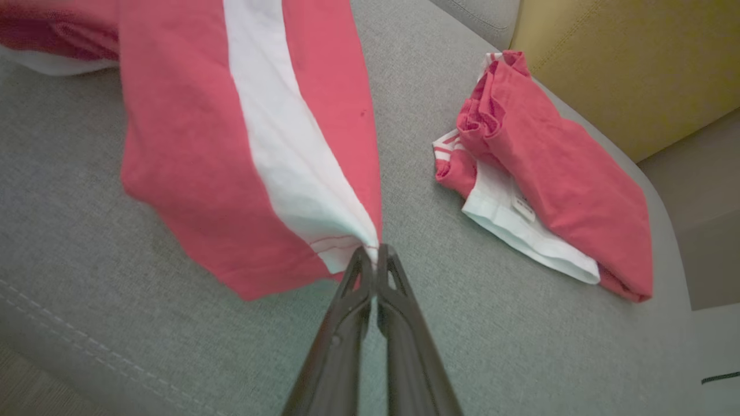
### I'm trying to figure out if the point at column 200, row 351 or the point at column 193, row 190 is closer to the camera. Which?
the point at column 193, row 190

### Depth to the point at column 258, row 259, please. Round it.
12 centimeters

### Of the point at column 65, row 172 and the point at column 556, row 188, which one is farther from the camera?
the point at column 556, row 188

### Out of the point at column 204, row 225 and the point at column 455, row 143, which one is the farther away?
the point at column 455, row 143

